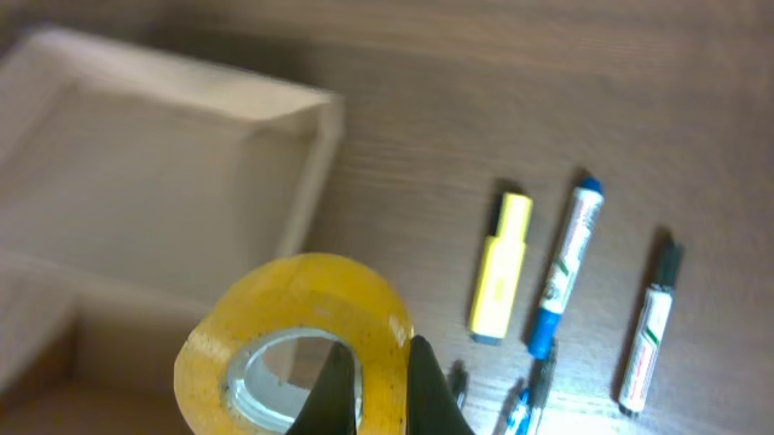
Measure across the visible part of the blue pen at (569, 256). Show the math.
Real span ≈ 14.2 cm
Opposite edges: (539, 359), (593, 179)
Apparent span = √((593 − 539)² + (359 − 179)²) = 188 px
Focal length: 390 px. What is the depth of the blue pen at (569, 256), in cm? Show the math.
Distance from the camera = focal length × real span ÷ apparent span = 390 × 14.2 ÷ 188 = 29.5 cm
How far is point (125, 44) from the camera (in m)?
0.305
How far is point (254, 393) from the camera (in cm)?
9.9
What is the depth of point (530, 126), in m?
0.293
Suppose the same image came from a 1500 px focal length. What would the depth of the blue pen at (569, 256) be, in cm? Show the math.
Distance from the camera = focal length × real span ÷ apparent span = 1500 × 14.2 ÷ 188 = 113.3 cm
